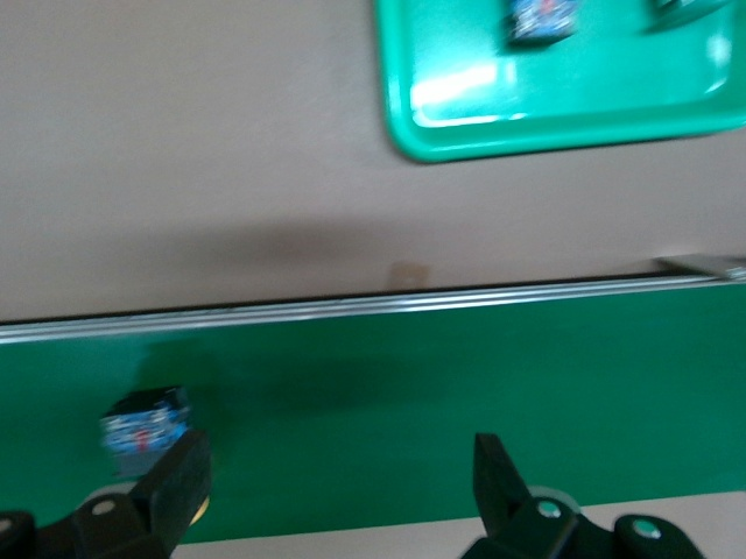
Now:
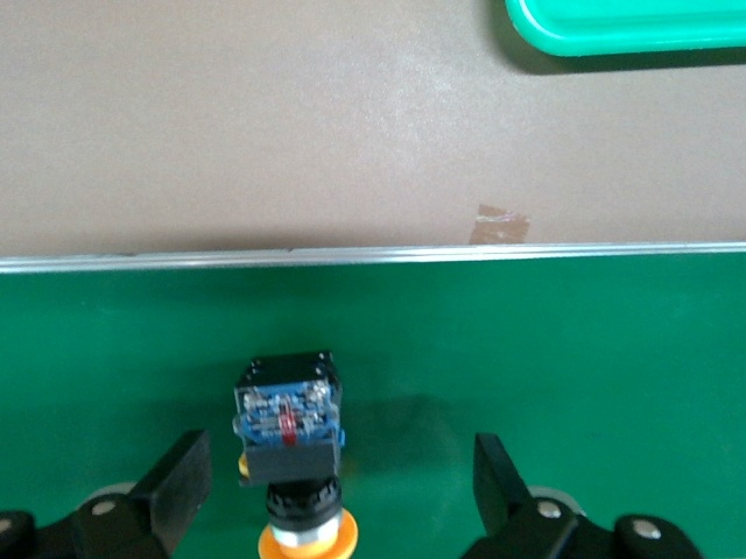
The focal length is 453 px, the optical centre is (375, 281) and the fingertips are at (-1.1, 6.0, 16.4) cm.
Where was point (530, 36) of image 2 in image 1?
[409, 149]
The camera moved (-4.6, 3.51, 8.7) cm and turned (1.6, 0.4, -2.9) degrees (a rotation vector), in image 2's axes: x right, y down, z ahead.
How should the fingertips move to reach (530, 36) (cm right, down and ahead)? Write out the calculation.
Match in image 1: (409, 149)
Lens distortion: small
Without the rotation = (409, 149) rotated by (-1.6, -0.4, 2.9) degrees = (412, 164)
Parallax in y = 164 - 36 = 128 px
Pixels from centre = 164 - 281 = -117 px
Depth = (focal length * move down - pixels from centre * move ahead) / parallax = (453 * 3.51 - (-117) * 8.7) / 128 = (1590.03 - (-1017.9)) / 128 = 2607.93 / 128 = 20.4 cm
Right of the camera: about 7.1 cm
Down from the camera: about -11.2 cm
From the fingertips = (right, down, depth) - fingertips = (7.1, -11.2, 20.4) - (-1.1, 6.0, 16.4) = (8.2, -17.2, 4.0) cm
Is that point where the fingertips would close? no
